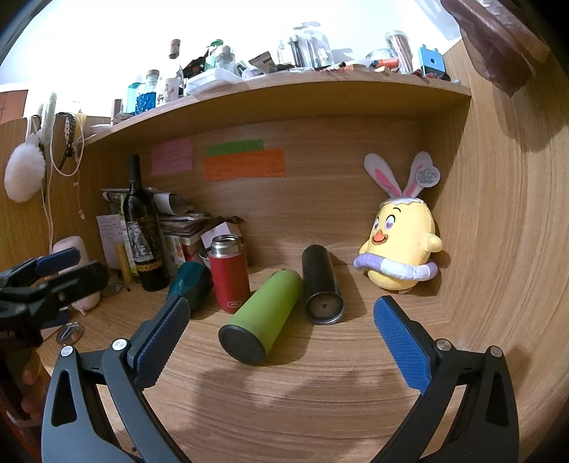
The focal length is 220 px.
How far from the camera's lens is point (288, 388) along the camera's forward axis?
0.213m

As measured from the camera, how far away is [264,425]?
0.165m

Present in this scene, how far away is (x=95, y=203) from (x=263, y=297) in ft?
1.654

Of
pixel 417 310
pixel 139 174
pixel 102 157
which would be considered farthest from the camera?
pixel 102 157

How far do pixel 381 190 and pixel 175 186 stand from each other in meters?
0.531

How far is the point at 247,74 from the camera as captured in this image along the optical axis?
0.265 meters

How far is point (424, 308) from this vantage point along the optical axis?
320mm

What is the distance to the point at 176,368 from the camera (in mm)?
236

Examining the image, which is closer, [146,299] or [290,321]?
[290,321]

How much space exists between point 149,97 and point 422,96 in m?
0.475

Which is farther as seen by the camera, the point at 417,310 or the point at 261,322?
the point at 417,310

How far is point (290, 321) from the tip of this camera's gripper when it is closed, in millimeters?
233

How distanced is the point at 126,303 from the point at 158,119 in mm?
374

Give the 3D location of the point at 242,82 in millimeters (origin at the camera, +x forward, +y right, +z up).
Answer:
(239, -51, 207)

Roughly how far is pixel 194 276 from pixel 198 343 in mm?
122

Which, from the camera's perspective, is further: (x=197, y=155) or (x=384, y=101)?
(x=197, y=155)

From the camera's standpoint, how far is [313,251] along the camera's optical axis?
0.454 meters

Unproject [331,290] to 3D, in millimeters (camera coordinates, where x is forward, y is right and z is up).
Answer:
(313, 75, -79)

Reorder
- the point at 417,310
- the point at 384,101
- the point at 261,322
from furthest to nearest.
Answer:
the point at 417,310, the point at 384,101, the point at 261,322

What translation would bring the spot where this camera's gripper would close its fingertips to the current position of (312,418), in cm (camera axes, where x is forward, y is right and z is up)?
(4.1, 3.2, -15.3)

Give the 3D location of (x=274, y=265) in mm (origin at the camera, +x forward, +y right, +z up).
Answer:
(551, -16, -71)

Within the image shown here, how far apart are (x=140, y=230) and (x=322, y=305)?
0.373 m

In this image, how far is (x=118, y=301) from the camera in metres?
0.376

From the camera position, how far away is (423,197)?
39.9 cm

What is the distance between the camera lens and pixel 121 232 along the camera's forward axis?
447 mm

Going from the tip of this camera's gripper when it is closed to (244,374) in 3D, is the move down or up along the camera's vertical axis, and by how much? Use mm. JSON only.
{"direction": "down", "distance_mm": 137}

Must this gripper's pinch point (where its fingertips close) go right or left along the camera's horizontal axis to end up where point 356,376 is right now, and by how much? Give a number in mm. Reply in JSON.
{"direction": "right", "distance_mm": 92}
